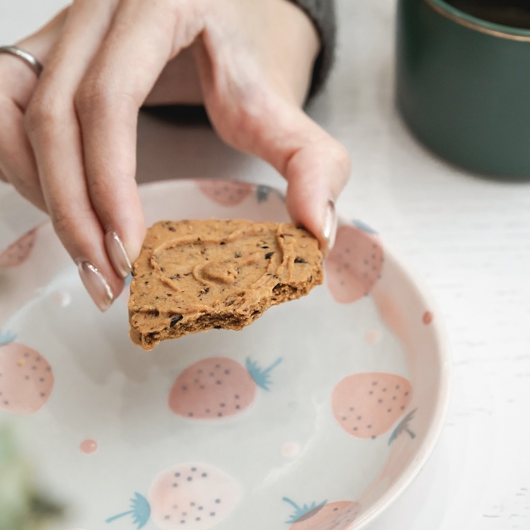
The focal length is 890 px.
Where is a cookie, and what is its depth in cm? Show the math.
Position in the image: (216, 275)
Edges: (129, 300), (318, 248)
Span in the image = sqrt((318 - 129)**2 + (300 - 248)**2) = 196 px
Physical span ~ 6.0 cm
Distance = focal length * physical span / span in the image = 890 * 6.0 / 196 = 27.2 cm
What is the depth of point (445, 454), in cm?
28.7
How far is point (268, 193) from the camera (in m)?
0.330
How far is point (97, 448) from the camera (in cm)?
28.1
